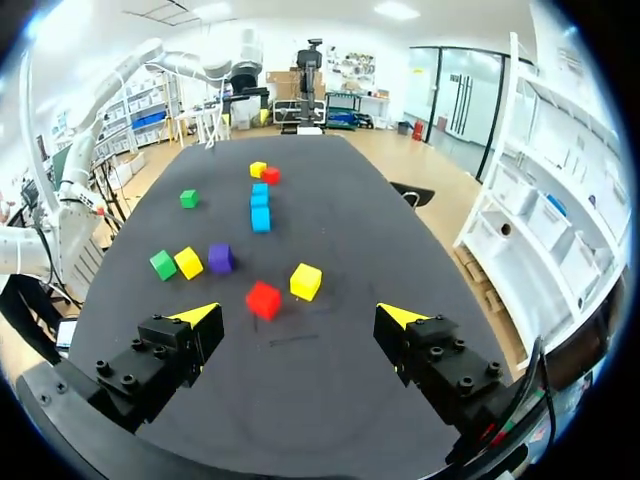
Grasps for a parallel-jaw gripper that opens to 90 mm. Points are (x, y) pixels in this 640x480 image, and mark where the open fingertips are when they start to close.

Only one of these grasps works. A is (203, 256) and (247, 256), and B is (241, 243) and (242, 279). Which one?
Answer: A

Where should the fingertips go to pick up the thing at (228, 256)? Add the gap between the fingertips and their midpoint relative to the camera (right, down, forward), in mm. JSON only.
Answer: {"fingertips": [[207, 263], [239, 262]], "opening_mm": 52, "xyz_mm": [-124, 45, 297]}

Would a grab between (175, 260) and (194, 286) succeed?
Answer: No

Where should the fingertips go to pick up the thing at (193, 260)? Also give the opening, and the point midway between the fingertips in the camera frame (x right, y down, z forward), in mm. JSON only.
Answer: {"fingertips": [[180, 287], [207, 251]], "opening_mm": 78, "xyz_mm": [-170, 54, 285]}

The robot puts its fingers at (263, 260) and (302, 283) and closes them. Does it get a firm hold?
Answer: No

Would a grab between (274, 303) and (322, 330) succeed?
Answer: No

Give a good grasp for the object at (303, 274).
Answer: [[288, 278], [324, 293]]

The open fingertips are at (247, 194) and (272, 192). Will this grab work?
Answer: No

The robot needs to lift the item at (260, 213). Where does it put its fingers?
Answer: [[247, 211], [274, 207]]

